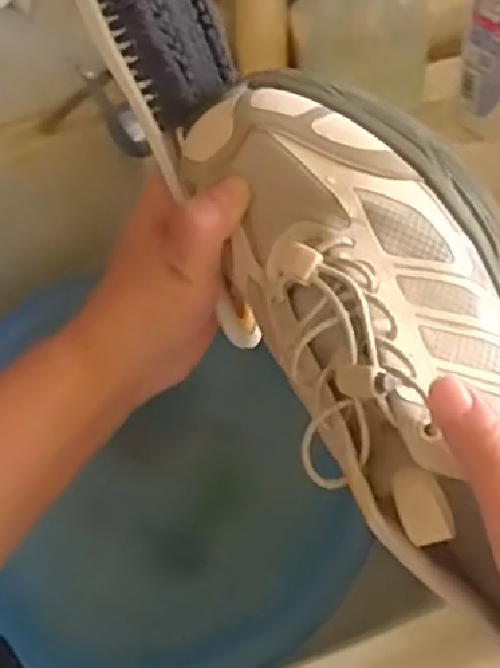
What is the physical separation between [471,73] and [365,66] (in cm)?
7.6

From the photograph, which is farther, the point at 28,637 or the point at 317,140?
the point at 28,637

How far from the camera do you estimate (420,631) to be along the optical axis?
0.457 meters

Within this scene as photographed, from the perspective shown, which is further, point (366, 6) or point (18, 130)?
point (18, 130)

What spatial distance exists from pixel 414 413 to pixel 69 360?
152 millimetres

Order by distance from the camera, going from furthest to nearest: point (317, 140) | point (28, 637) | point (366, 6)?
point (28, 637) → point (366, 6) → point (317, 140)

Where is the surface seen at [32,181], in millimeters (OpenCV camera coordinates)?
(-176, -125, 662)

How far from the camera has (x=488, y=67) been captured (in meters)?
0.522

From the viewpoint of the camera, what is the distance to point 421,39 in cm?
55.4

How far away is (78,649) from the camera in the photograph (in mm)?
628

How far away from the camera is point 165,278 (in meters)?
0.332

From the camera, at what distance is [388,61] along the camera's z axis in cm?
55.5

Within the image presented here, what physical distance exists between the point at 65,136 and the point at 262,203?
1.263 feet

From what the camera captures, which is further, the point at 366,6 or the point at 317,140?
the point at 366,6

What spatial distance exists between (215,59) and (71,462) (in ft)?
0.609

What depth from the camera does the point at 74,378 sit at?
1.108ft

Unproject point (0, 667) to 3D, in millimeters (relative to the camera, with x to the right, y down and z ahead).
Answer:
(-95, 129, 317)

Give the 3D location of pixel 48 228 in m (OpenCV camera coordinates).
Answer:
(-0.166, -0.089, 0.675)

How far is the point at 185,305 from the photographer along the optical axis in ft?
1.102

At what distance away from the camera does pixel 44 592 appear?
0.668 metres

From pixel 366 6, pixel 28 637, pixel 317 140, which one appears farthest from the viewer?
pixel 28 637

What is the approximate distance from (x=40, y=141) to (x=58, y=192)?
1.67 inches
